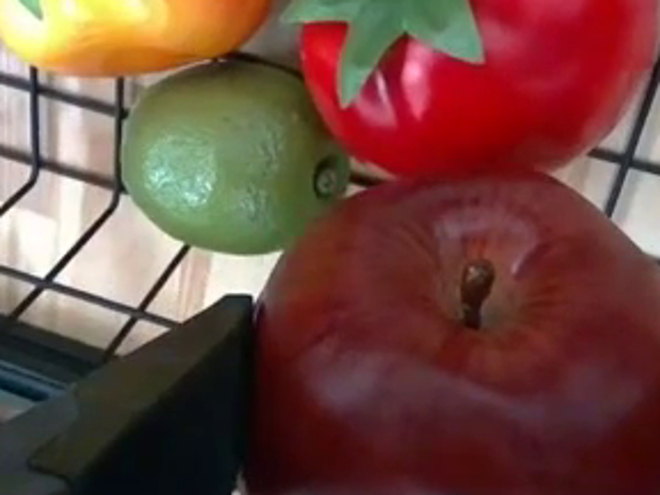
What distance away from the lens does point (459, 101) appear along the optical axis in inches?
4.93

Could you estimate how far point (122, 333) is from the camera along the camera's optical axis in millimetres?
250

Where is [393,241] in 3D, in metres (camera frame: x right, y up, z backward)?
(0.009, 0.001, -0.101)

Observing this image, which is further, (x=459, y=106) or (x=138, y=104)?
(x=138, y=104)

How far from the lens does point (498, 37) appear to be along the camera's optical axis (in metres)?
0.120

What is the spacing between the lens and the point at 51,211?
24.9cm

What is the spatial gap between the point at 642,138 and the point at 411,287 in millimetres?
113

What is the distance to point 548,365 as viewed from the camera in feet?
0.279

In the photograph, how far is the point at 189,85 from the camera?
0.173 meters

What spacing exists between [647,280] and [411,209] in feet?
0.110

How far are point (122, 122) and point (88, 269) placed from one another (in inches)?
2.24

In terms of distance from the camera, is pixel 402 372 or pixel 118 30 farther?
pixel 118 30

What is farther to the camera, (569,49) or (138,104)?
(138,104)

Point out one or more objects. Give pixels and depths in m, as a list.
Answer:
- dark red apple (468, 386): 0.084 m
- lime (232, 159): 0.167 m

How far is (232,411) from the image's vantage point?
0.317 feet

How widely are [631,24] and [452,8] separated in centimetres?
3.7

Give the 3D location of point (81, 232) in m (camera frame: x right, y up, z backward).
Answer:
(-0.080, 0.005, -0.249)

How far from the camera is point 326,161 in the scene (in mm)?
174
